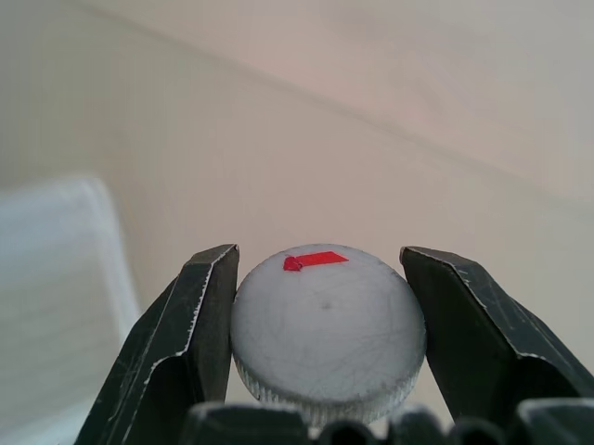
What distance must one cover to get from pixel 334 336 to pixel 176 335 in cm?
3.2

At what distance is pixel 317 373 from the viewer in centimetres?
7.1

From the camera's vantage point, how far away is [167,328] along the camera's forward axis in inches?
2.49

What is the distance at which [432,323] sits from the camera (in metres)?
0.081

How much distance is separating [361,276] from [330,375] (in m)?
0.027

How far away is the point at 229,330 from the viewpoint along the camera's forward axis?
0.275 feet

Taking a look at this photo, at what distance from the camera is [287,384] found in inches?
2.76

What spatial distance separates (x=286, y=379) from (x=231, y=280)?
2.8 cm

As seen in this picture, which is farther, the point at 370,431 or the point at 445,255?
the point at 445,255

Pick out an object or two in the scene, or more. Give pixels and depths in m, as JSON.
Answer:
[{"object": "round flat grey lid", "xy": [327, 330], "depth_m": 0.077}]

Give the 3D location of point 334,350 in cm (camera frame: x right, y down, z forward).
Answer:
(0.9, 2.6, 7.4)

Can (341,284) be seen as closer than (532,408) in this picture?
No

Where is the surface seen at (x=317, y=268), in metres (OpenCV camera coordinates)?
(0.006, 0.012, 0.092)

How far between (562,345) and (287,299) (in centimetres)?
5.2

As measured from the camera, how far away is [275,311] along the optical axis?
0.082 metres

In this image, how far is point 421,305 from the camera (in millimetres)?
87

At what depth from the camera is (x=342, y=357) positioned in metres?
0.073
